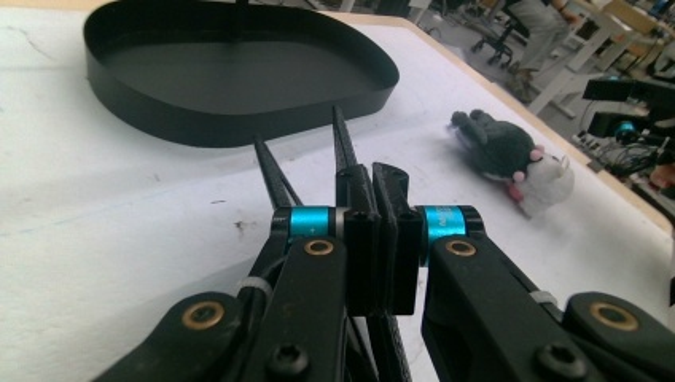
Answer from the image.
distance from camera to the spot at pixel (35,328) (inches)	5.5
range to the spot at pixel (109,330) (inches)	5.8
extra depth of the spot at pixel (164,136) over the spot at pixel (74,328) (inches)	3.3
the spot at pixel (624,255) depth (inches)	14.5
the spot at pixel (618,245) observed depth (inches)	14.8
